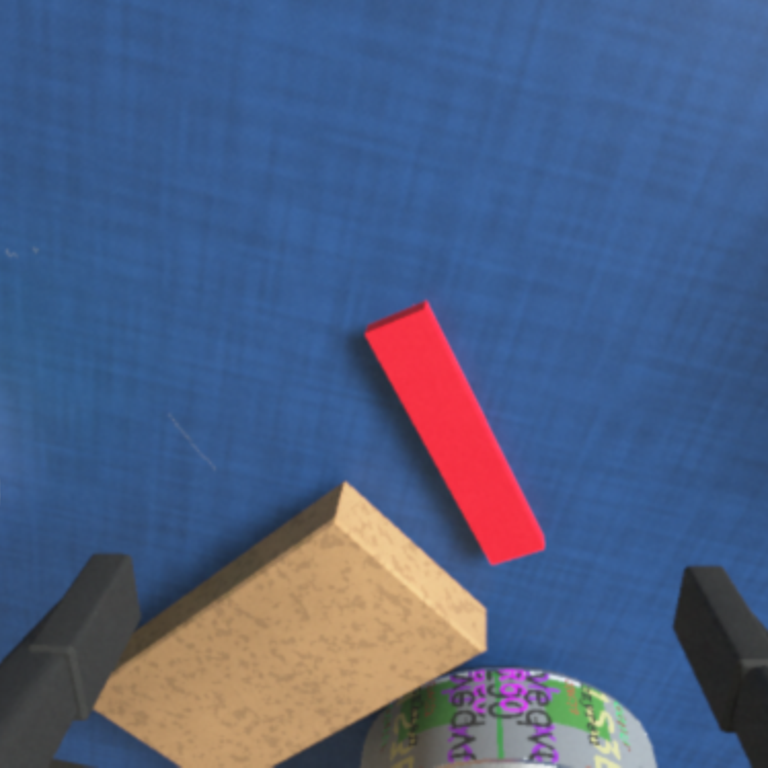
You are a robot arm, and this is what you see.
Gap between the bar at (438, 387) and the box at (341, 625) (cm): 1.3
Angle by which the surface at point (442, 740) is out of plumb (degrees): 0
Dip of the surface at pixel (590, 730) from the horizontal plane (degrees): 90
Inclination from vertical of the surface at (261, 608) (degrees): 90
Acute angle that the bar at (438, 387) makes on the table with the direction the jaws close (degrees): 63
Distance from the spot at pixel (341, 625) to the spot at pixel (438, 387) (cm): 6.6
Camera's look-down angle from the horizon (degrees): 60
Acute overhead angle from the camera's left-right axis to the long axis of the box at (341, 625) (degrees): 43
